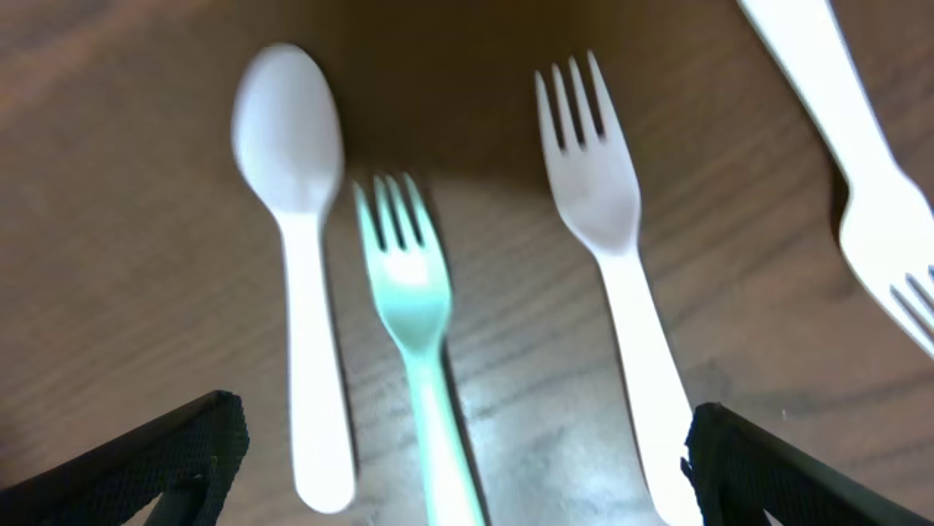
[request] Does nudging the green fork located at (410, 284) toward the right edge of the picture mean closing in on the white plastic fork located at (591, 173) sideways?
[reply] yes
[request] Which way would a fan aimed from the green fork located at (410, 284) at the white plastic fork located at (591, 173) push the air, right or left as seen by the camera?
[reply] right
